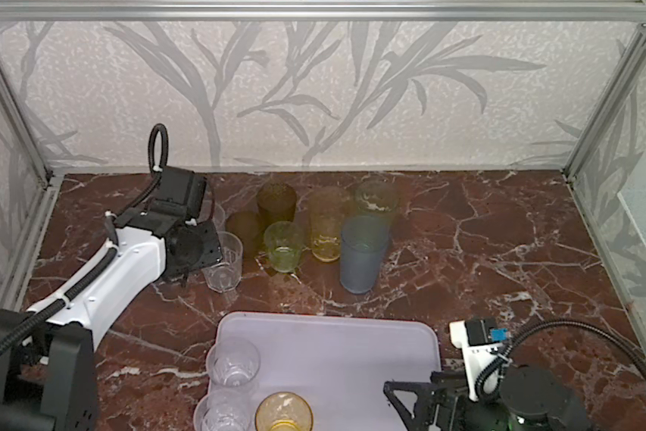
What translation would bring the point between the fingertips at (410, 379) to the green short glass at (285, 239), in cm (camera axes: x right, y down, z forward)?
-16.4, -17.2, 34.0
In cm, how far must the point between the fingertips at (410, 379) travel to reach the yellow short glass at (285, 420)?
23.7
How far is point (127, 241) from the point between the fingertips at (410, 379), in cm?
40.3
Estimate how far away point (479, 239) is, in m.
1.12
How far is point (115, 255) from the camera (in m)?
0.60
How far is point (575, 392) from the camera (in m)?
0.53
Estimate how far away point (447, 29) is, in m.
1.04
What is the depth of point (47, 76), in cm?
109.0
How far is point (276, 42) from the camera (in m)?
1.05
